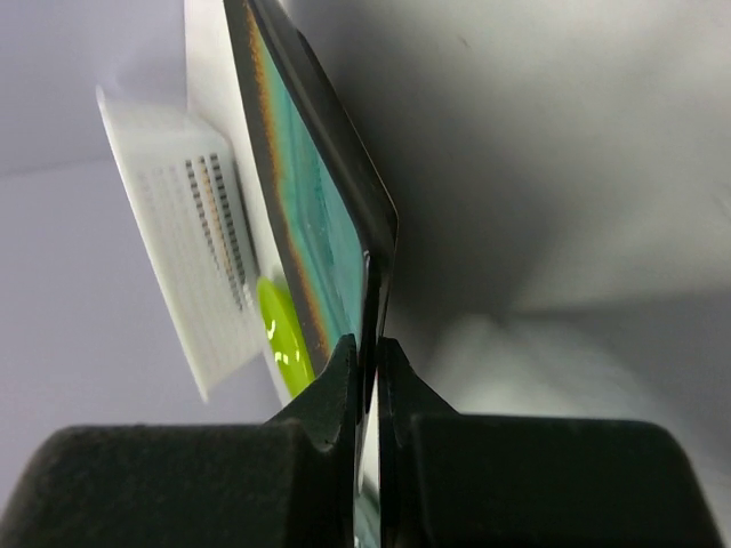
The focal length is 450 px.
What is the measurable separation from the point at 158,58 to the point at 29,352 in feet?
1.530

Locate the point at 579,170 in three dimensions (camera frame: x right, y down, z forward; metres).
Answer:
(0.050, -0.026, 0.107)

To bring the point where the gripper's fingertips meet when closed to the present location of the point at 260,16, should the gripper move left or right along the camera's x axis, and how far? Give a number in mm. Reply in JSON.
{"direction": "left", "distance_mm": 36}

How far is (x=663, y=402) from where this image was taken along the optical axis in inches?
4.15

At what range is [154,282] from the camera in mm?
734

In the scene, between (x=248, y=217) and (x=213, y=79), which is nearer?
(x=213, y=79)

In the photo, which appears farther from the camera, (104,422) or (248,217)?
(104,422)

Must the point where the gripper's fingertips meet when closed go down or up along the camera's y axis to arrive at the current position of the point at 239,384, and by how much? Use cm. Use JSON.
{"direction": "down", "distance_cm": 15.7}

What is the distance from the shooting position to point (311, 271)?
0.807 feet

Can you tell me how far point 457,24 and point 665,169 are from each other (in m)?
0.073

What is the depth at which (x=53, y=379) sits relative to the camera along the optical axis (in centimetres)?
66.6

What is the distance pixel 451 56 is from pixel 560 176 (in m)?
0.052

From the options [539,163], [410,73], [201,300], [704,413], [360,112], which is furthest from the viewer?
[201,300]

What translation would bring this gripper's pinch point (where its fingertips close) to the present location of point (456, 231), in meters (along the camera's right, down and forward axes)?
(0.032, -0.040, 0.012)

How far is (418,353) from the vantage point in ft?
0.716

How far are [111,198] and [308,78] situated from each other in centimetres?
71.9

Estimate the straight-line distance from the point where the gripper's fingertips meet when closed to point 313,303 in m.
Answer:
0.120

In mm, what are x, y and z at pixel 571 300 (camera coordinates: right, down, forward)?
(55, 6, 122)

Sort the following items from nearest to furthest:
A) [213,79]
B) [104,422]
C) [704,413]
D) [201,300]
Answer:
[704,413] < [213,79] < [201,300] < [104,422]

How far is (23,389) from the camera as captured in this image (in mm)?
651

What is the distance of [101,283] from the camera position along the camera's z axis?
0.708 meters

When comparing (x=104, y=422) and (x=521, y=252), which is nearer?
(x=521, y=252)

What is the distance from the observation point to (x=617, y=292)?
0.354ft

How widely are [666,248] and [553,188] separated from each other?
0.104ft

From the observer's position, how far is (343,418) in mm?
80

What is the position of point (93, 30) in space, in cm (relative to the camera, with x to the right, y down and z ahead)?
(-30.8, -27.4, 49.2)

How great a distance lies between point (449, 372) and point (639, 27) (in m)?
0.144
